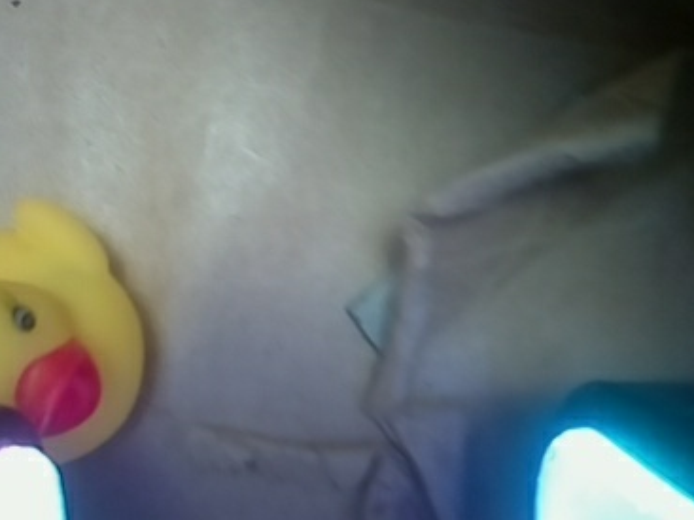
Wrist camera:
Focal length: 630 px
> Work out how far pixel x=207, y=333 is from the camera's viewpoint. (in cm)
8.4 centimeters
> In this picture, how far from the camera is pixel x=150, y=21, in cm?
8.4 centimeters
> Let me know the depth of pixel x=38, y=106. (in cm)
8.1 centimeters
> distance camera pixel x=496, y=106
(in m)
0.090 meters
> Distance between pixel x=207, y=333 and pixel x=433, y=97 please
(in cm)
4.6 centimeters
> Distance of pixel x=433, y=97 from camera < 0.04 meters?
No
